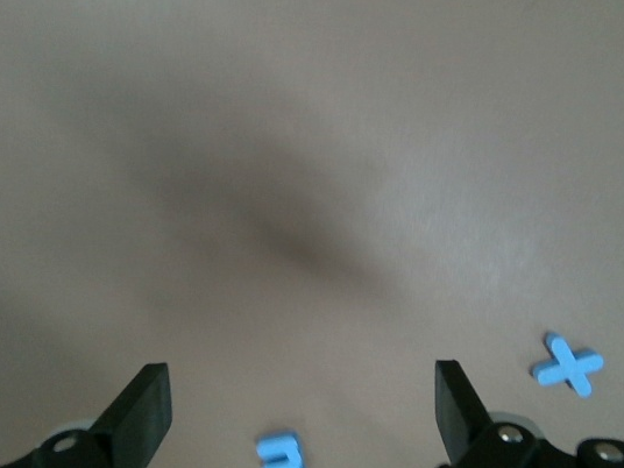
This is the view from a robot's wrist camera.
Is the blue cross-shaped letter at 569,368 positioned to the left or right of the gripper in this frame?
right

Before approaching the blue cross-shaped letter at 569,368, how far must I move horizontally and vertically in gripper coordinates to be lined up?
14.3 cm right; 4.1 cm down

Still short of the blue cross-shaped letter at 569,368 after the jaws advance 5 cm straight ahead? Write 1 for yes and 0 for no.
1

